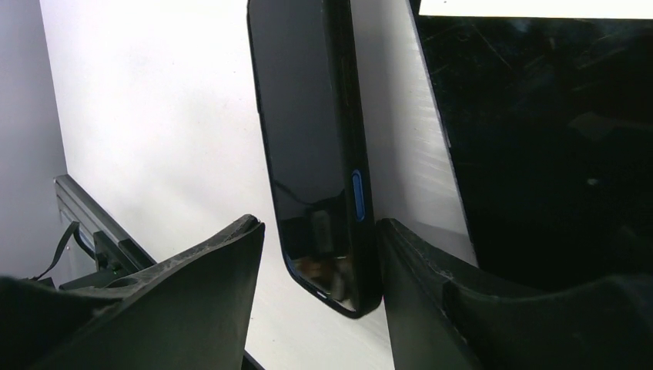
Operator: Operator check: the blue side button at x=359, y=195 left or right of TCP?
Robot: Right
